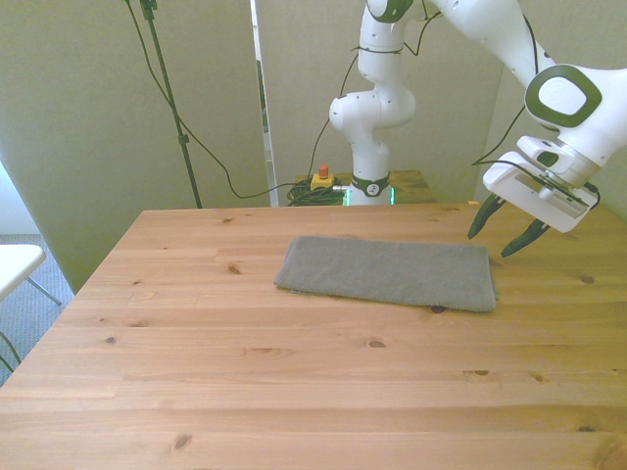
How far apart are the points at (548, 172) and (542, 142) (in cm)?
5.3
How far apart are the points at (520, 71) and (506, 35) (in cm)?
7.5
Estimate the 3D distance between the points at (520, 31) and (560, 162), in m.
0.277
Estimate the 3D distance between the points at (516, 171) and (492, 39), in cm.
26.8
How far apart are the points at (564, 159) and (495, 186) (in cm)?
10.8
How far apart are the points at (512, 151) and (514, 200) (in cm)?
8.6
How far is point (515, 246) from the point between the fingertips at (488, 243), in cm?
4.9
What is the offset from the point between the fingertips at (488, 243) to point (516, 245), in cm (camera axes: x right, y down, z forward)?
4.8, 0.3, -1.4
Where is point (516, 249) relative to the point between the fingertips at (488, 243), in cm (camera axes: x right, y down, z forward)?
5.1, 1.1, -0.9
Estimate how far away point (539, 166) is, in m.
0.638
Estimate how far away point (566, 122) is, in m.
0.615
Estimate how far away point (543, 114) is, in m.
0.634
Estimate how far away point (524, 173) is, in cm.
65.8
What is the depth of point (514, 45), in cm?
73.5
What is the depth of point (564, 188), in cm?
65.3
